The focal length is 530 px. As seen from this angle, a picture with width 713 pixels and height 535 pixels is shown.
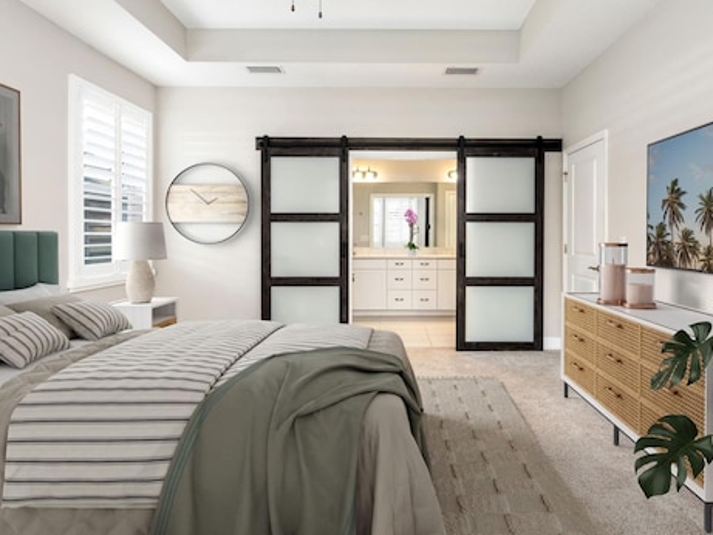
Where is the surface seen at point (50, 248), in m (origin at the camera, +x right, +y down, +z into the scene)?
(-1.92, -0.13, 3.55)

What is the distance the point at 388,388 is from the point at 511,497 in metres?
0.86

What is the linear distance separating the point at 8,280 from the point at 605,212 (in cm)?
408

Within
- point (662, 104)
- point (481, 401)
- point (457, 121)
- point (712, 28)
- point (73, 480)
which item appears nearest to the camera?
point (73, 480)

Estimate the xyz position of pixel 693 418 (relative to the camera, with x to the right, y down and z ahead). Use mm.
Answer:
(1399, 627, 2104)

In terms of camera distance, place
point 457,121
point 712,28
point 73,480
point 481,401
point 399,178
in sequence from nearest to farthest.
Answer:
point 73,480, point 712,28, point 481,401, point 457,121, point 399,178

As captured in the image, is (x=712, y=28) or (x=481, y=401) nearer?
(x=712, y=28)

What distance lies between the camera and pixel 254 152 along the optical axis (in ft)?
17.5

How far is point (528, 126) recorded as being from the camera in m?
5.10

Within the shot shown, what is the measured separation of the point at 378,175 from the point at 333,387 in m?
5.85

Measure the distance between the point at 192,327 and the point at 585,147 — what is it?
3511 mm

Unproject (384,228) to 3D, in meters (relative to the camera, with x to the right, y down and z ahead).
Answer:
(0.42, -0.58, 7.68)

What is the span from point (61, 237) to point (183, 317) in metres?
1.78

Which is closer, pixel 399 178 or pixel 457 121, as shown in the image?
pixel 457 121

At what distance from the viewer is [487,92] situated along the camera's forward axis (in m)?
5.09

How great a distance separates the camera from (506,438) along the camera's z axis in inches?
120

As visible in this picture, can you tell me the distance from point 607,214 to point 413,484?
309 cm

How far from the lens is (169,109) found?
5.35m

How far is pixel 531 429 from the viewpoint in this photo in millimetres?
3181

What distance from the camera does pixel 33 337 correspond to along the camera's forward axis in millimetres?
2488

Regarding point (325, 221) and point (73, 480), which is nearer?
point (73, 480)

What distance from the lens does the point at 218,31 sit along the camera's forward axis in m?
4.53

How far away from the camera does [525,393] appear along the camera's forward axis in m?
3.88
